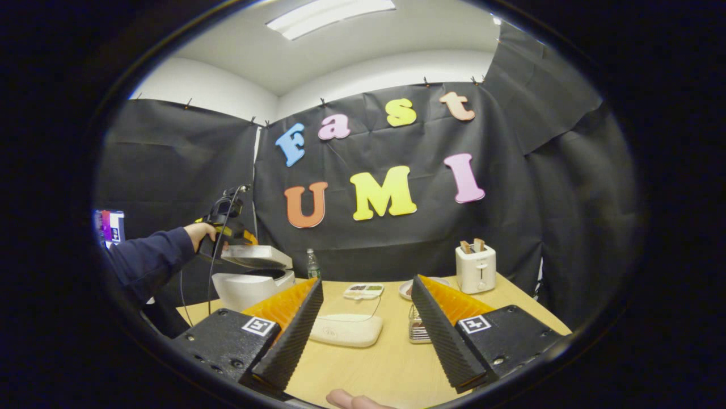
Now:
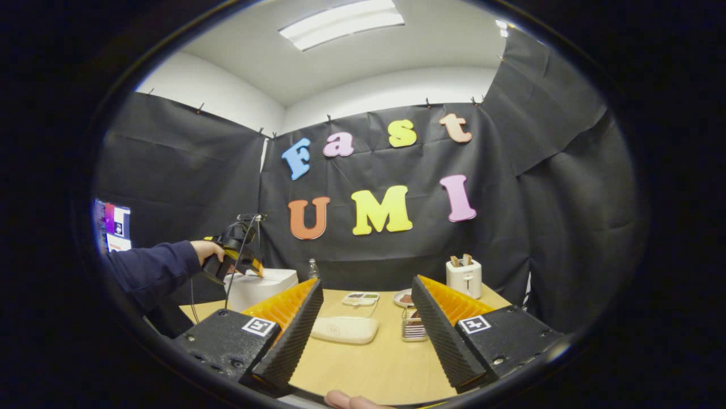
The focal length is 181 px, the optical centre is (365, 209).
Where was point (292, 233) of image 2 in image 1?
[290, 222]
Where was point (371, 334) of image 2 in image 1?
[374, 336]
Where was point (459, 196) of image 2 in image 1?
[466, 176]
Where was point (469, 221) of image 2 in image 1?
[477, 203]
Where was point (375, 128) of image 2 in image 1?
[371, 108]
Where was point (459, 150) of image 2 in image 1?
[463, 128]
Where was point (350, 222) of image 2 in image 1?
[350, 207]
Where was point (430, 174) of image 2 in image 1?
[433, 153]
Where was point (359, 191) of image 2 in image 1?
[359, 173]
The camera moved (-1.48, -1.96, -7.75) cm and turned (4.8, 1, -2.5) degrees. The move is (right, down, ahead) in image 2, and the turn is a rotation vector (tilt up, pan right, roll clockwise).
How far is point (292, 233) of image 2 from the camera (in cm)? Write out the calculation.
In image 1: (290, 222)
Lens distortion: small
Without the rotation = (290, 222) rotated by (-4.8, -1, 2.5) degrees = (285, 234)
Parallax in x = 285 - 292 = -7 px, too small to triangulate
Depth ≈ 115.3 cm
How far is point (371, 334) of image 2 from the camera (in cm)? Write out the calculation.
In image 1: (374, 336)
Lens distortion: too large to triangulate
Depth ≈ 37.6 cm
